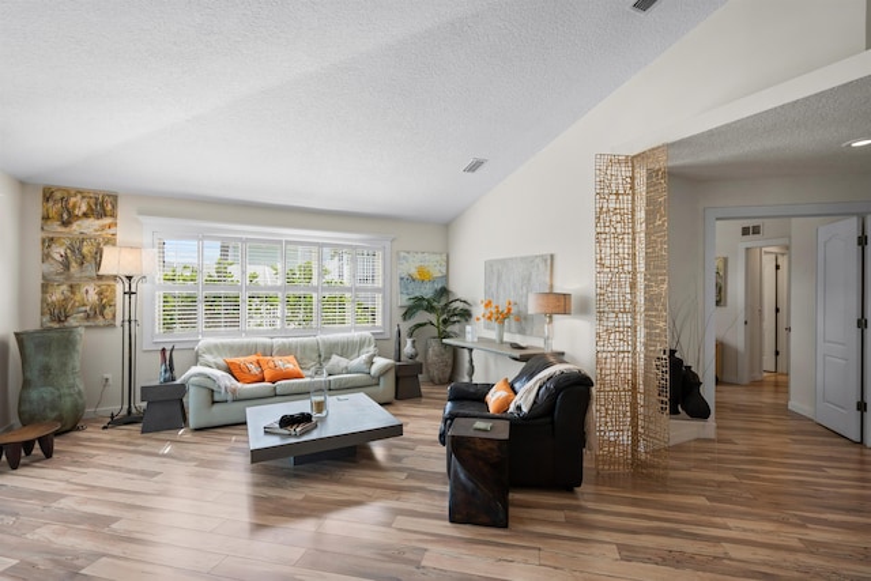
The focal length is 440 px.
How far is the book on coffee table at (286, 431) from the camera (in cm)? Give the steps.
Opposite edges: (263, 428), (316, 426)
Real span ≈ 39.2 cm
Span in pixels = √((316 − 263)² + (428 − 426)²) = 53 px
Distance = focal length × real span / span in pixels = 440 × 39.2 / 53 = 325.4 cm
